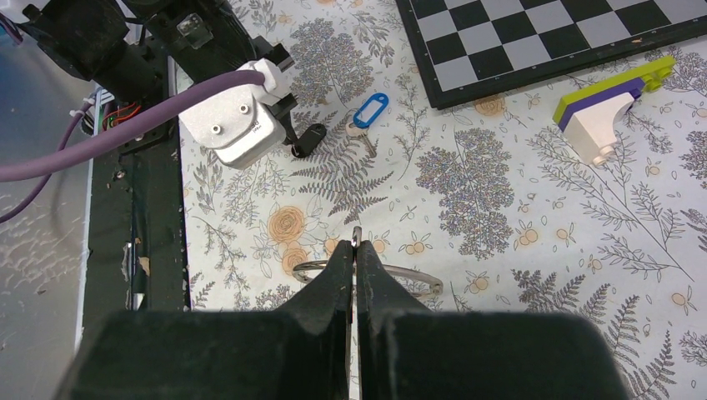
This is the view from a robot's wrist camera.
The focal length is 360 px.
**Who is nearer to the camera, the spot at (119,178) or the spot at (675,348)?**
the spot at (675,348)

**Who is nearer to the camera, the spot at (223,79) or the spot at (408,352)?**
the spot at (408,352)

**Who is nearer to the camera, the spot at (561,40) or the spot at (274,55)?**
the spot at (274,55)

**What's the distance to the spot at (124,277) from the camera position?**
approx. 38.2 centimeters

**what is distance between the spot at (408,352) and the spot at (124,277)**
approx. 43.7 centimeters

